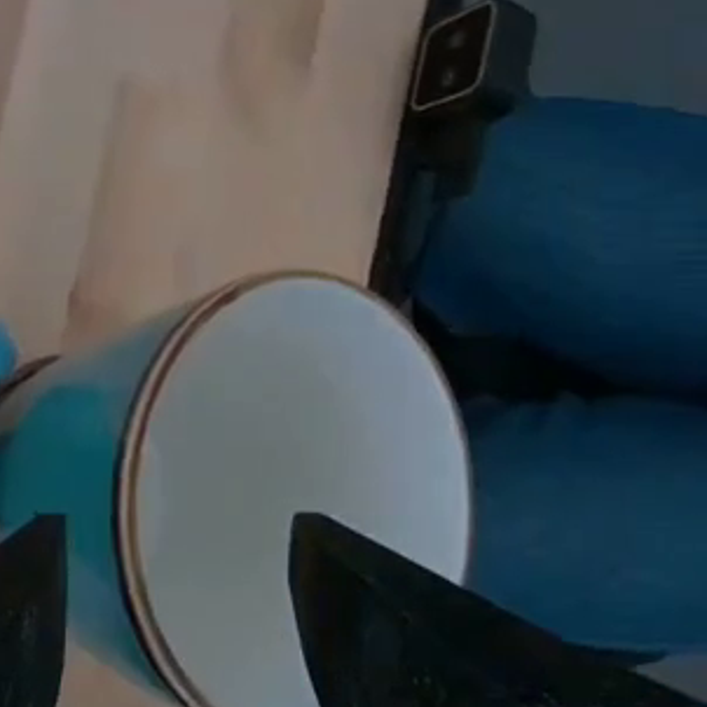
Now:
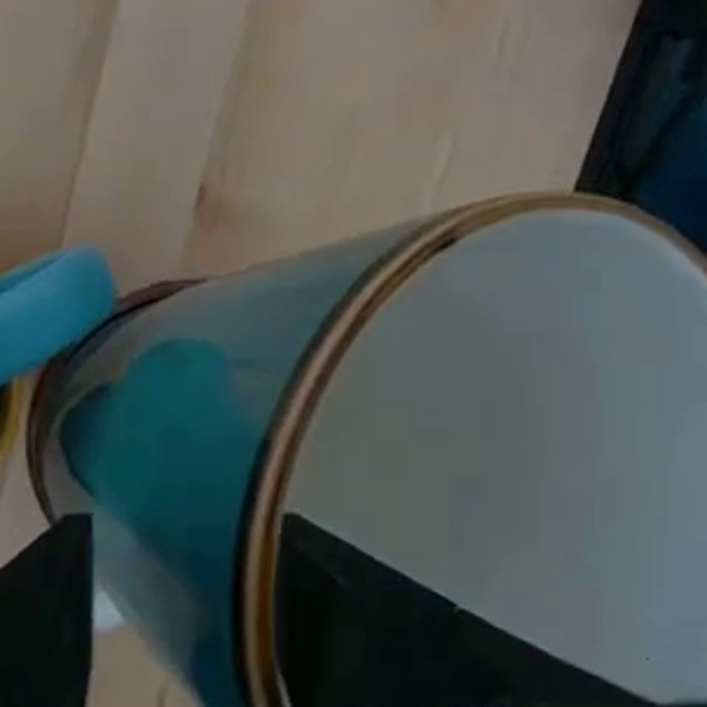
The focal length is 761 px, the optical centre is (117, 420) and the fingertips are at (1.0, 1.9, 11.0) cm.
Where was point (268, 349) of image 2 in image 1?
[123, 381]
